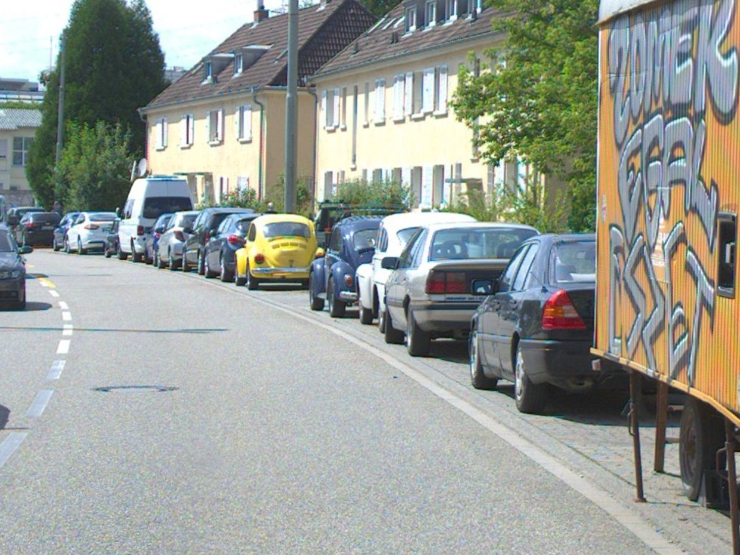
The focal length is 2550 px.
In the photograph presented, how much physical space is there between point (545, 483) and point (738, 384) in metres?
3.71

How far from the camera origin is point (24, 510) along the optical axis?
1300 centimetres

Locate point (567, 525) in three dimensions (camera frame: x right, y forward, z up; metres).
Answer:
(0.97, 12.59, -1.21)

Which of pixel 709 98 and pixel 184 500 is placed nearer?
pixel 709 98

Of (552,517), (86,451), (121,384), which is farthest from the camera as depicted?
(121,384)

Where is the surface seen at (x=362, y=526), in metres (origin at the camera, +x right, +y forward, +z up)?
(-0.04, 12.51, -1.21)

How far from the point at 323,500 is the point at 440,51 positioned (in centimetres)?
6547

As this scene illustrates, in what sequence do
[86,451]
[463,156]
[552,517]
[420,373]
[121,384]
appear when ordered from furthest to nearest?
[463,156] → [420,373] → [121,384] → [86,451] → [552,517]

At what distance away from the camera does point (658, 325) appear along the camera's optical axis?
42.4 ft

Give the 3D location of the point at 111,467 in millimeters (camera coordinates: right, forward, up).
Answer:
(-1546, 15260, -1129)

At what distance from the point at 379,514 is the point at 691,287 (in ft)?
7.14

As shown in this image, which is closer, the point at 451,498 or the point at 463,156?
the point at 451,498

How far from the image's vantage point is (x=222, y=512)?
13.0m

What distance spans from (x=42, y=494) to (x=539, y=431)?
5.09 metres

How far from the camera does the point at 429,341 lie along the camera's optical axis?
2899 cm

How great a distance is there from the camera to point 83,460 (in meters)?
15.7

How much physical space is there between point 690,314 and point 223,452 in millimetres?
4968

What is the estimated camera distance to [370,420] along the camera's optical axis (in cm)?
1869

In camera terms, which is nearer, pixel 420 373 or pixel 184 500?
pixel 184 500

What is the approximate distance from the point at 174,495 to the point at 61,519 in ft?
4.13

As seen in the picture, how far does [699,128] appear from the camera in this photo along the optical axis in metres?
11.9

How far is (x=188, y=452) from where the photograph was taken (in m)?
16.2

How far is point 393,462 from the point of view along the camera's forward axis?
15700 millimetres
